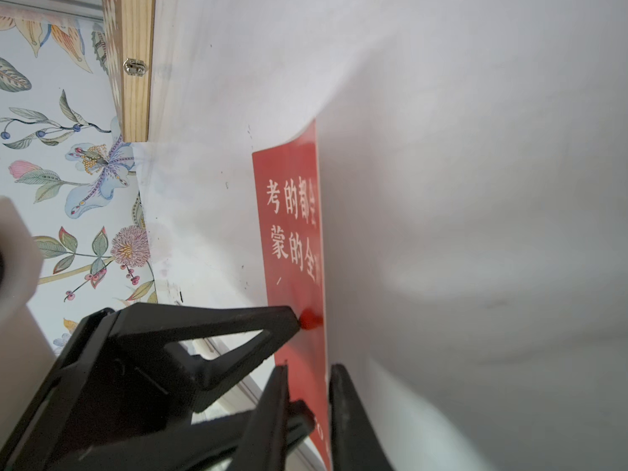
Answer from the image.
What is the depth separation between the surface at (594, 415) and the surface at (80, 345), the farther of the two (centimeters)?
6.7

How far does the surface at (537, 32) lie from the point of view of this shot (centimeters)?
5.0

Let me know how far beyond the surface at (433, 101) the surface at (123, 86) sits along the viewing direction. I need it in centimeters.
23.8

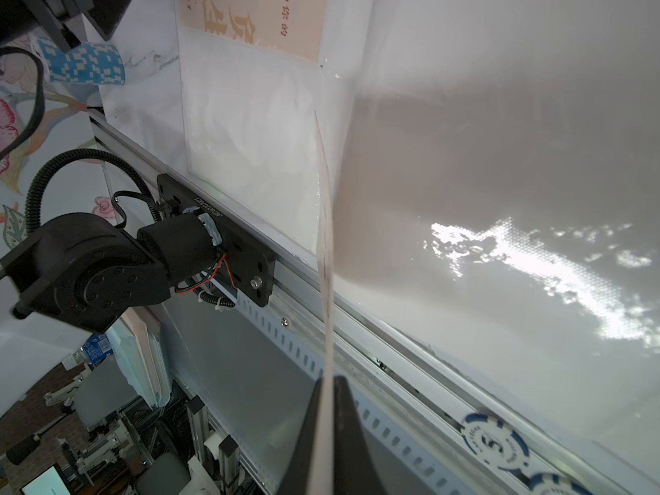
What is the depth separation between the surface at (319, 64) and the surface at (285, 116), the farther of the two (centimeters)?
3.0

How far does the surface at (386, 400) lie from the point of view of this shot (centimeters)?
23.7

